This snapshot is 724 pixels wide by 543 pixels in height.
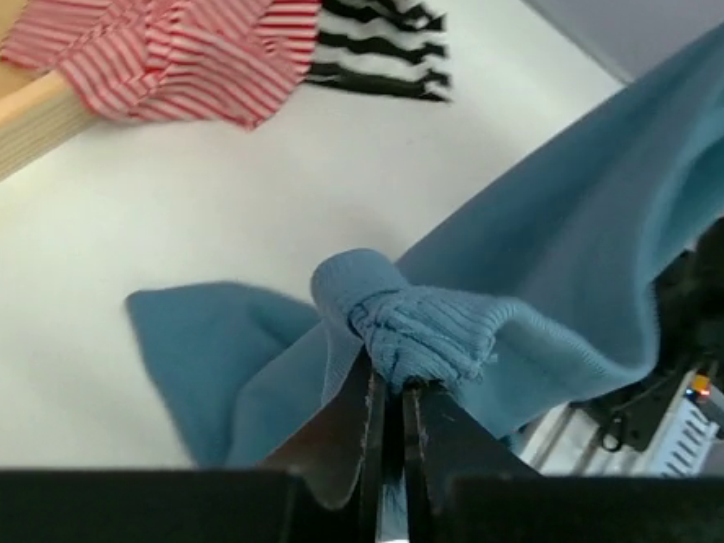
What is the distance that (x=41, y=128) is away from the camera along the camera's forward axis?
1.485 feet

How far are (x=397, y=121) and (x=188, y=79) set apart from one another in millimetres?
180

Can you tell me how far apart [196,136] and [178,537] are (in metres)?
0.505

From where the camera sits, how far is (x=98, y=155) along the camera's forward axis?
1.580ft

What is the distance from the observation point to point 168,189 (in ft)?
1.587

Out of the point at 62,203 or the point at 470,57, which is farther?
the point at 470,57

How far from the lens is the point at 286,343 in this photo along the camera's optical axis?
1.458ft

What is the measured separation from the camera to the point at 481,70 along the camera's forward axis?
0.617 m

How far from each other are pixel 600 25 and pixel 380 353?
0.690 meters

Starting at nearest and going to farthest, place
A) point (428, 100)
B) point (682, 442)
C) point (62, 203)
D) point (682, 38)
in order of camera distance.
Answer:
point (62, 203)
point (682, 442)
point (428, 100)
point (682, 38)

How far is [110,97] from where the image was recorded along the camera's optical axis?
45.4 centimetres

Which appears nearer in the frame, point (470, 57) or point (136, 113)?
point (136, 113)

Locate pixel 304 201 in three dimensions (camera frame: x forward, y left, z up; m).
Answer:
(0.507, 0.045, 0.055)

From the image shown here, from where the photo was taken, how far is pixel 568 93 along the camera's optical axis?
63.5cm

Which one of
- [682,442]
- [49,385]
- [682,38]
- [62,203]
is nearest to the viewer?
[49,385]

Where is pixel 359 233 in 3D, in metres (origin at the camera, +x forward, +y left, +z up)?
(0.507, 0.001, 0.030)

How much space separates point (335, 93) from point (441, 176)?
11.8 cm

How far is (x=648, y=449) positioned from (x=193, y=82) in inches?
17.76

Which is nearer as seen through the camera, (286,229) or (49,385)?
(49,385)

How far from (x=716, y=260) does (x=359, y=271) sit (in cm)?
35.1

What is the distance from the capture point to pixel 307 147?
0.529m

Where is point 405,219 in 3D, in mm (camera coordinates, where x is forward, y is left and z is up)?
(523, -36, 43)

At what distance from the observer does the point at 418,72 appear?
589mm
